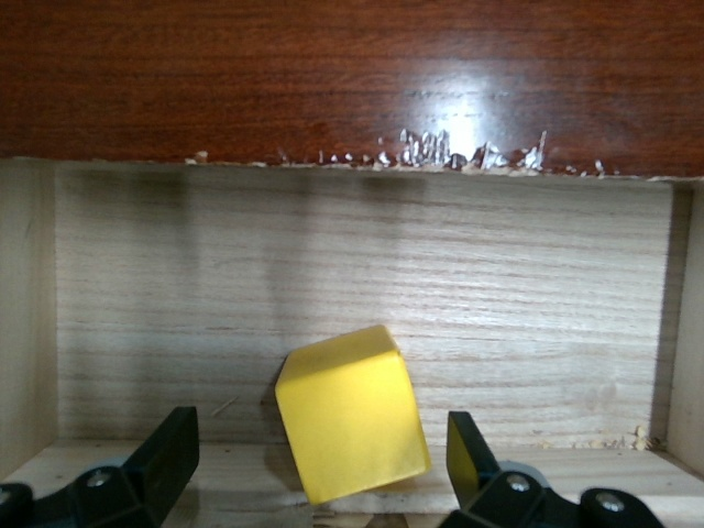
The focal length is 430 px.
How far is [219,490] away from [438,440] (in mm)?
107

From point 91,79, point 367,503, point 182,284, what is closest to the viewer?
point 91,79

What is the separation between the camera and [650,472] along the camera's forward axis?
0.203m

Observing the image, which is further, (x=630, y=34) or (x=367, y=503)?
(x=367, y=503)

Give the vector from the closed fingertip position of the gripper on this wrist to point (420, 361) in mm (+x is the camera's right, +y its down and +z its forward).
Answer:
(44, -12, 48)

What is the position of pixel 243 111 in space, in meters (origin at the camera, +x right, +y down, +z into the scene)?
(-0.030, -0.041, 0.113)

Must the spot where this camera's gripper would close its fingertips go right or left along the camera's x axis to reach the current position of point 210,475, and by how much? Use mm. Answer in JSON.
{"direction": "left", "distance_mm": 53}

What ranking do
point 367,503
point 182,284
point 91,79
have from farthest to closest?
point 182,284 → point 367,503 → point 91,79

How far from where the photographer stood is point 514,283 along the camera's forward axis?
0.211 meters

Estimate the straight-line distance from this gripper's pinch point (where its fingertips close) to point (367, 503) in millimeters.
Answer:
45

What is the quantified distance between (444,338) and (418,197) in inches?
2.78

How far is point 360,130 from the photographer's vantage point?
0.377ft

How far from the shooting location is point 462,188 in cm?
20.7

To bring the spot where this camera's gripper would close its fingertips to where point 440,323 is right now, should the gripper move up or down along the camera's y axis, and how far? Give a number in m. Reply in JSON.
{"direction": "up", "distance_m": 0.031}

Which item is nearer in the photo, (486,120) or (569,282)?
(486,120)

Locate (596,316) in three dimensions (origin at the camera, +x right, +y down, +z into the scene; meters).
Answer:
(0.123, 0.026, 0.215)

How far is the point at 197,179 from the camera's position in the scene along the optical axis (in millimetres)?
200

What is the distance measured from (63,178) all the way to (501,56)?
0.195 m

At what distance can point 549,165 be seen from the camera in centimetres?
11.8

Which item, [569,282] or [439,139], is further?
[569,282]

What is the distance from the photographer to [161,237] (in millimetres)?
201

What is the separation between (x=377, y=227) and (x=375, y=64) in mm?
99

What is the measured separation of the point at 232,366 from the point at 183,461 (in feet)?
0.234

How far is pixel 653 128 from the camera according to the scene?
0.119 meters

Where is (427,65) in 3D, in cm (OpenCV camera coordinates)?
(2.0, -5.4, 11.5)

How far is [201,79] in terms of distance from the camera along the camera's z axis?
0.369 feet

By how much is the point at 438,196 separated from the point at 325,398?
0.110 metres
